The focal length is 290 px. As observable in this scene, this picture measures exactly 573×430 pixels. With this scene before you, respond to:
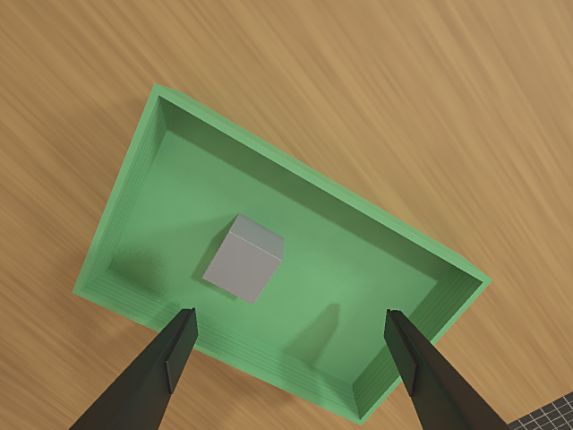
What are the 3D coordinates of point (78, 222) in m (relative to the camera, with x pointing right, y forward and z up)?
(-0.137, 0.192, -0.005)

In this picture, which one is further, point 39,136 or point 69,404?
point 69,404

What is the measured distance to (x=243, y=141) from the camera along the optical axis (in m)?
0.144

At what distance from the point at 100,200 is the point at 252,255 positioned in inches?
4.31

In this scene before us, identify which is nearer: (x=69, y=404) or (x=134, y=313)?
(x=134, y=313)

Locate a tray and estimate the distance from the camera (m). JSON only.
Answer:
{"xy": [317, 277], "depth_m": 0.197}

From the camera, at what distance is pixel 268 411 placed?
0.784 feet

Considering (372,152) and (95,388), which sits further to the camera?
(95,388)

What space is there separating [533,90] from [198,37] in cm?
18.7

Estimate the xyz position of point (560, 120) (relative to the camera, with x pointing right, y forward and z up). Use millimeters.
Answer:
(156, 167, 54)

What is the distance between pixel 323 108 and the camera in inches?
6.61

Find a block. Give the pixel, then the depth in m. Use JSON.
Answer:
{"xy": [245, 259], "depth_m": 0.158}

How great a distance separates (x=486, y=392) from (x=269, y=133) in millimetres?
256

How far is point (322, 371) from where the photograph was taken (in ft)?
0.726

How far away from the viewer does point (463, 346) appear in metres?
0.215

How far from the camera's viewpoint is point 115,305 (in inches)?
6.95

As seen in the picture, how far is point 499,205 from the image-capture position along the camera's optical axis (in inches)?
7.19

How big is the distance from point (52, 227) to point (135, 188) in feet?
0.243

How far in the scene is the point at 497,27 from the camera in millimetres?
154
